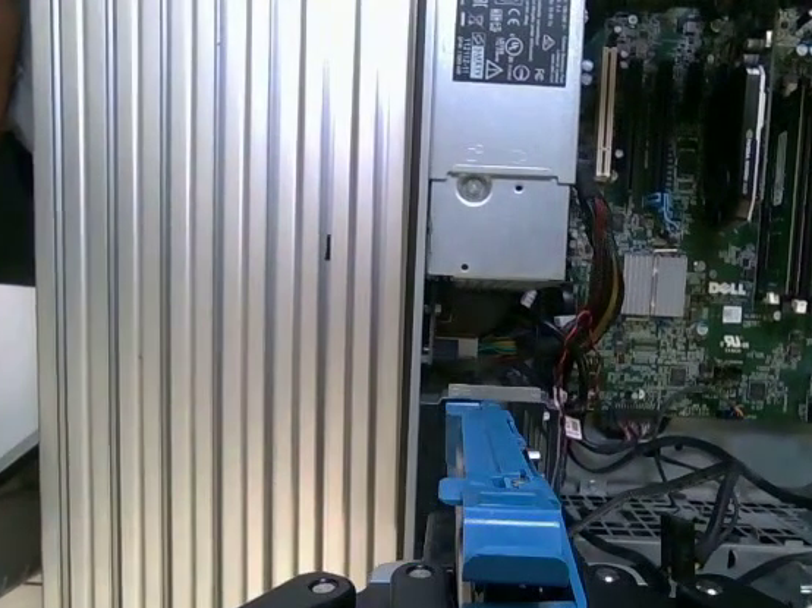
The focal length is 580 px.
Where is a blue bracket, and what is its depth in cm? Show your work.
Location: (515, 545)
Edge pixels: (461, 553), (568, 535)
Span in the image = sqrt((568 - 461)^2 + (553 - 535)^2) = 109 px
Real span ≈ 2.0 cm
Distance from the camera = focal length * real span / span in the image = 580 * 2.0 / 109 = 10.6 cm
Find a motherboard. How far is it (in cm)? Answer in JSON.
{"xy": [749, 142], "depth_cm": 32.9}
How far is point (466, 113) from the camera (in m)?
0.255
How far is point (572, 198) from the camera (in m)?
0.267
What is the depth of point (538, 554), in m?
0.099
